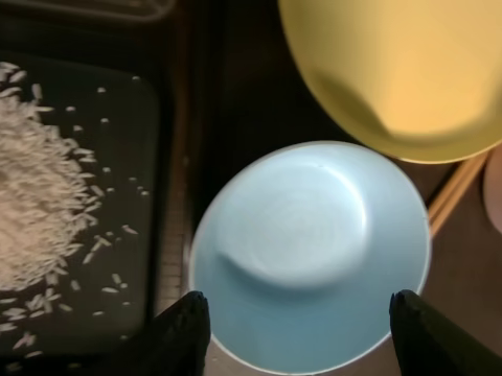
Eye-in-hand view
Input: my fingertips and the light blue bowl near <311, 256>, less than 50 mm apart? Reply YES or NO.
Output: NO
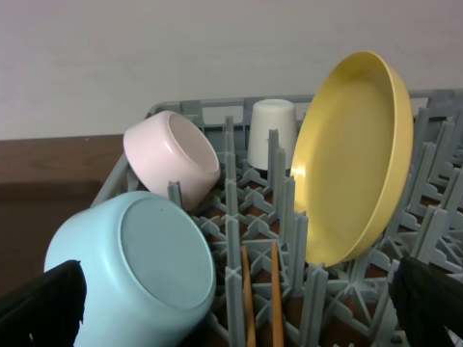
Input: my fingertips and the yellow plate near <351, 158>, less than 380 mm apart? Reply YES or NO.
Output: YES
